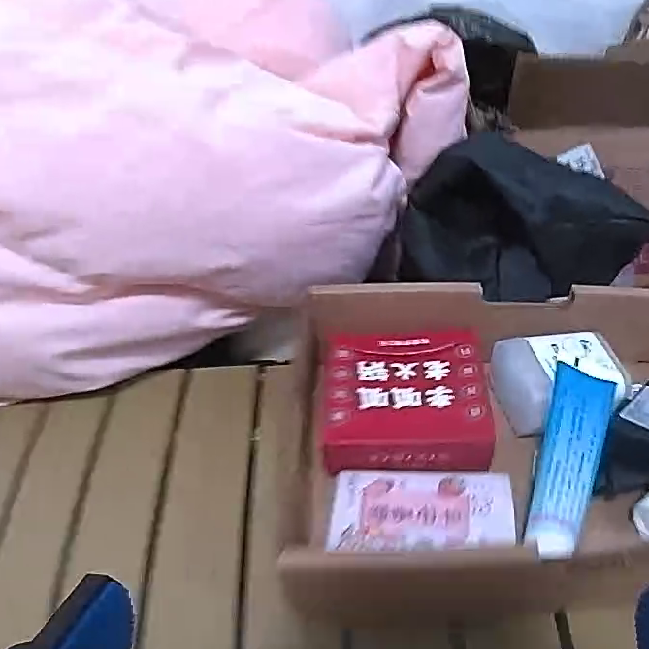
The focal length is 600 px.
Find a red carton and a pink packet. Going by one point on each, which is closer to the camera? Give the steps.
Red carton: at (408, 401), depth ≈ 36.0 cm
Pink packet: at (423, 509), depth ≈ 32.5 cm
Comparison: 32.5 < 36.0
Answer: pink packet
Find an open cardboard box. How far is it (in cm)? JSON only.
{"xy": [542, 577], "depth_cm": 26.3}
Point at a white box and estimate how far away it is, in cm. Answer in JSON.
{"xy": [533, 369], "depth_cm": 36.4}
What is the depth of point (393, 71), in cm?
39.5
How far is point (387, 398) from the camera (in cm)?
36.3
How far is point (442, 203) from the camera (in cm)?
43.4
